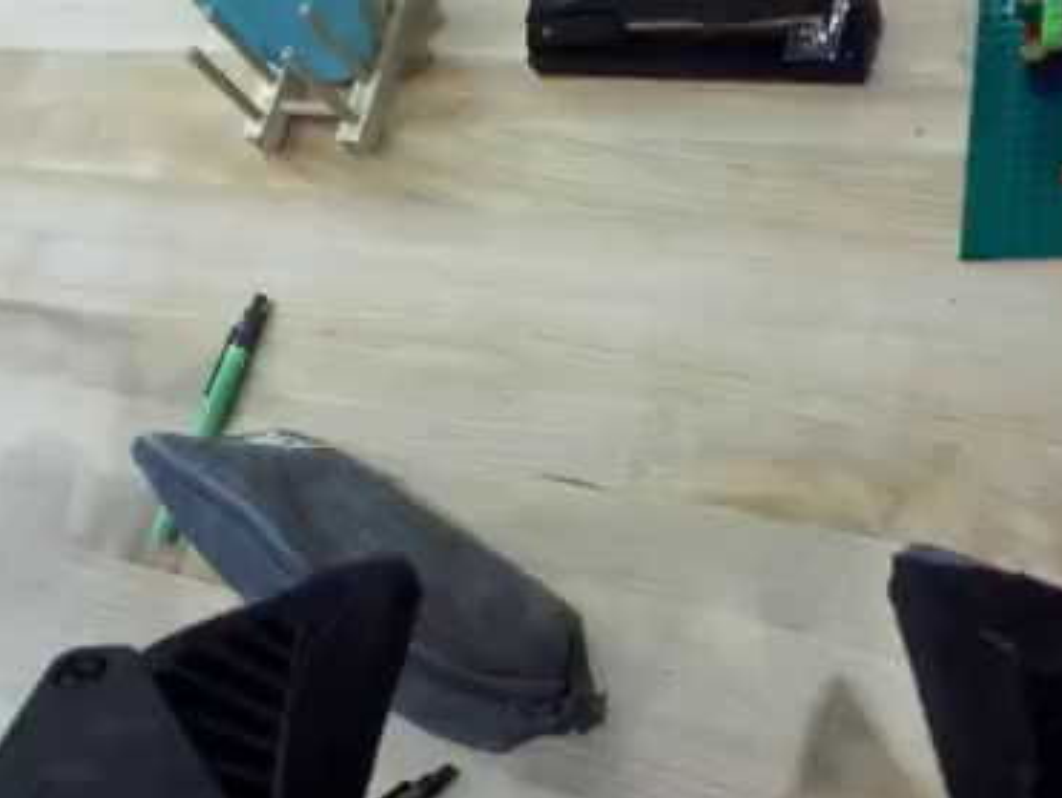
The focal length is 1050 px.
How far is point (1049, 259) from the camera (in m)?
0.448
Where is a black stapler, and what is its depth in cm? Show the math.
Location: (796, 41)
Endpoints: (529, 41), (876, 41)
Size in the image = 876 − 529 = 347 px
Actual size ≈ 18.0 cm
Distance from the camera = focal length × actual size ÷ size in the image = 1050 × 18.0 ÷ 347 = 54.5 cm
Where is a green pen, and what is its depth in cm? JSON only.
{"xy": [242, 340], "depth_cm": 57.8}
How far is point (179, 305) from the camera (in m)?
0.613
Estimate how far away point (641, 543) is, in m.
0.475
